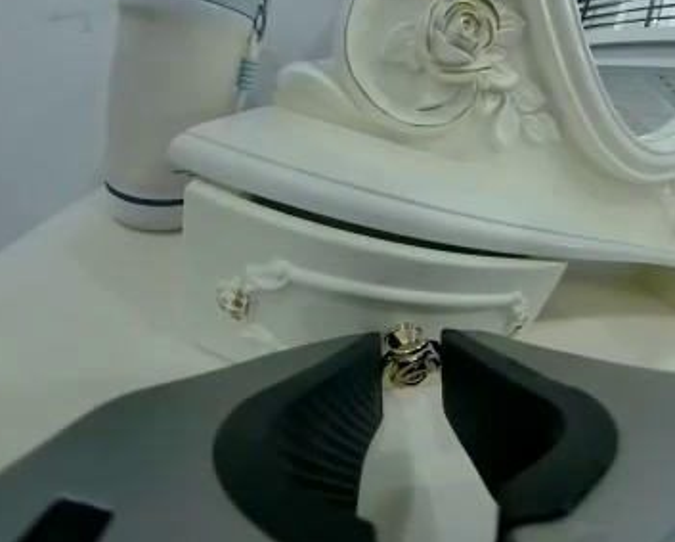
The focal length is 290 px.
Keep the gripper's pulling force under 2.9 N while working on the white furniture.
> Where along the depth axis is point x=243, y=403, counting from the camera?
2.9 inches
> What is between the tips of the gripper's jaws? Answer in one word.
knob
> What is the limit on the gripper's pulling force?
2.9 N
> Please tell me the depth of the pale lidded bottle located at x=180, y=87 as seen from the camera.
5.5 inches
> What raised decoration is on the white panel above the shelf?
a rose with leaves
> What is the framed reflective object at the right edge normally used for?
seeing your reflection
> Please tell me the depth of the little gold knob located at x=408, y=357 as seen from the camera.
4.4 inches
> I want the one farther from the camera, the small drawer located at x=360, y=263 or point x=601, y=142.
Point x=601, y=142
